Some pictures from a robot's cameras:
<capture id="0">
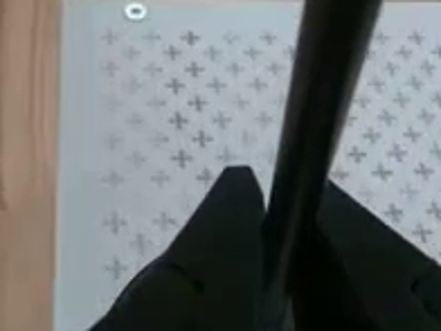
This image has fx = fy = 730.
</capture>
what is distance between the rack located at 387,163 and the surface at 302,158 They're about 20.4 centimeters apart.
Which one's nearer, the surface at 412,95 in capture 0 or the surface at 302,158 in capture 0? The surface at 302,158 in capture 0 is nearer.
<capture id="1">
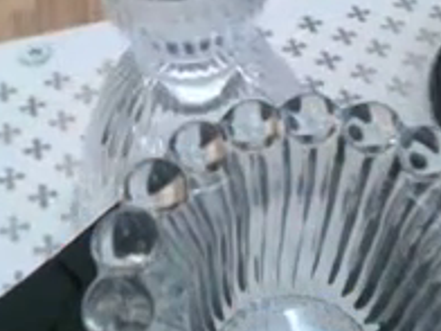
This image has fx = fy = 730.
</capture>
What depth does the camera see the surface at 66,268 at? Around 7.5 centimeters.
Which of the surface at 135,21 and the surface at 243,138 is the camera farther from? The surface at 135,21 is farther.
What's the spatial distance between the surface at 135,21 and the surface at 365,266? They're about 6.3 centimeters apart.
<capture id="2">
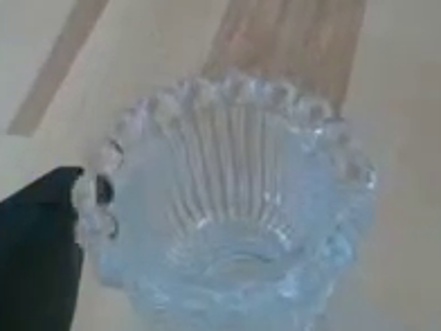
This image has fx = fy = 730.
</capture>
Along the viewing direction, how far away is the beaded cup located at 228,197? I'd estimate 11.2 centimeters.
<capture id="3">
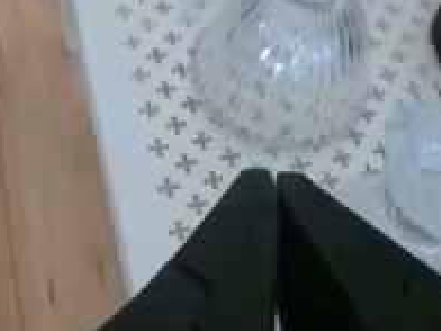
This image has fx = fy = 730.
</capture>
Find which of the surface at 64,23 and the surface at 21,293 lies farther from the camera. The surface at 64,23 lies farther out.
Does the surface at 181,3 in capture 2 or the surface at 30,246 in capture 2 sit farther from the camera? The surface at 181,3 in capture 2 is more distant.
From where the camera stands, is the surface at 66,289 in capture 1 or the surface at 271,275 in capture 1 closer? The surface at 66,289 in capture 1 is in front.
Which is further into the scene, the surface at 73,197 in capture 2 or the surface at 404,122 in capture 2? The surface at 404,122 in capture 2 is deeper.
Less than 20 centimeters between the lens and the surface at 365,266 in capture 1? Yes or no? Yes
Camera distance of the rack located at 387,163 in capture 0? Looks like 27.0 centimeters.
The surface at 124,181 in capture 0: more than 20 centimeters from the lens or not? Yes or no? Yes
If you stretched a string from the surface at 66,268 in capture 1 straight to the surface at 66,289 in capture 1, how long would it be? That's roughly 0.5 centimeters.
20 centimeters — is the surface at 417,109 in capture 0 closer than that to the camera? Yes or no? No
